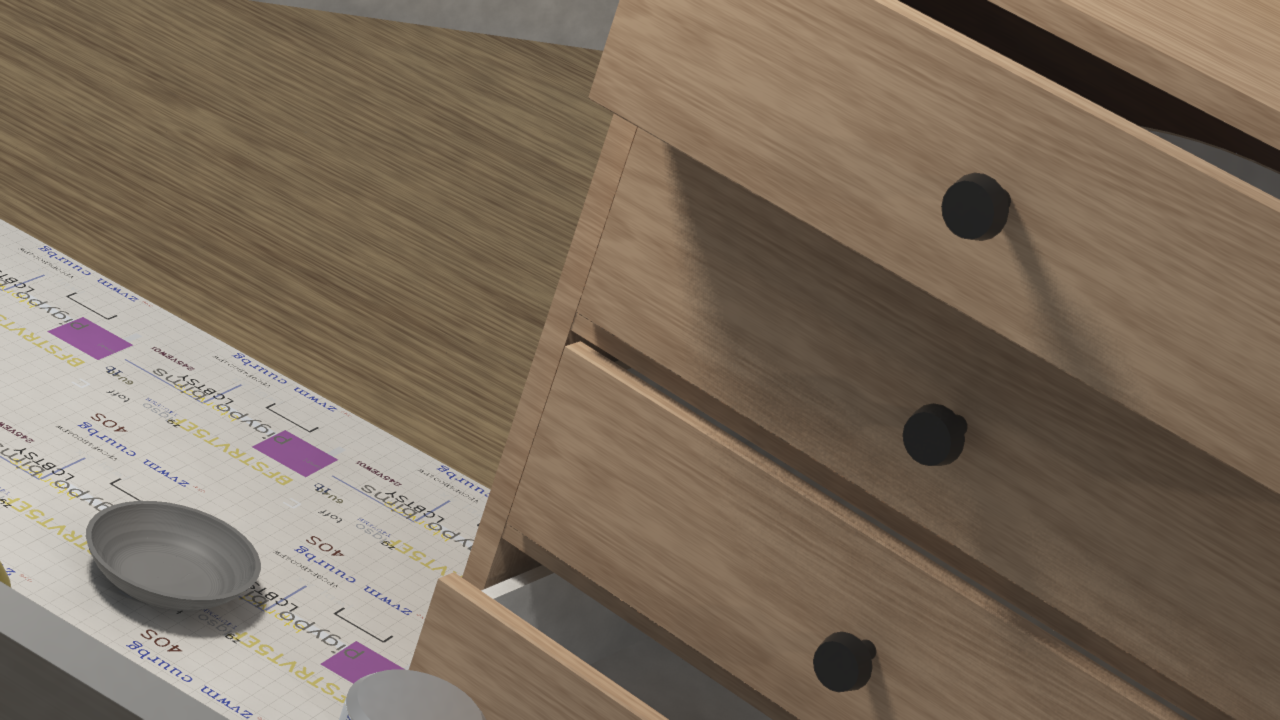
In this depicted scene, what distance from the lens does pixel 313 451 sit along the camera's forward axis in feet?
5.607

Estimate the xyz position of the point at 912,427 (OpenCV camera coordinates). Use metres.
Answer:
(0.118, 0.029, 1.239)

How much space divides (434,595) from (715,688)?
0.241 meters

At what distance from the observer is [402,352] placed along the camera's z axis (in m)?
3.352

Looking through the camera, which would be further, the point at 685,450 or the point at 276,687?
the point at 276,687

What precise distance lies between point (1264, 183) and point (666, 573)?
1.096 feet

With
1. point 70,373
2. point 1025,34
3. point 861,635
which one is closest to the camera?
point 861,635

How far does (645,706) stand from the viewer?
1.342 meters

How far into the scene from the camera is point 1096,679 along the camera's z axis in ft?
4.079

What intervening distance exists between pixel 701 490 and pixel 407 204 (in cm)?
242.6

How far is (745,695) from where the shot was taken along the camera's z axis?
1.369m

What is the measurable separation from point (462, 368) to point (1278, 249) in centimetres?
230.6

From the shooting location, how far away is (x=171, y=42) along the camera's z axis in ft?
13.050

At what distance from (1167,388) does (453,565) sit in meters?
0.602

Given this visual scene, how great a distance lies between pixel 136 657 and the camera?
4.802 ft

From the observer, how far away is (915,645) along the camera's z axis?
1.294 metres

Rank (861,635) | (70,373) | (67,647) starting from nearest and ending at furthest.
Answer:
(67,647), (861,635), (70,373)

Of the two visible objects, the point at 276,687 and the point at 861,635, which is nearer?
the point at 861,635

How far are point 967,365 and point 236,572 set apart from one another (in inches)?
18.81

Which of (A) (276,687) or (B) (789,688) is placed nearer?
(B) (789,688)

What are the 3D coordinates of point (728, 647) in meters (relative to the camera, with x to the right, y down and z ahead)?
(0.042, 0.136, 1.354)

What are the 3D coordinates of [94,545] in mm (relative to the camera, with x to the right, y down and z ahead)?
(-289, 98, 1512)

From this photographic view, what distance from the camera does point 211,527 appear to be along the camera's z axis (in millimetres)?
1562
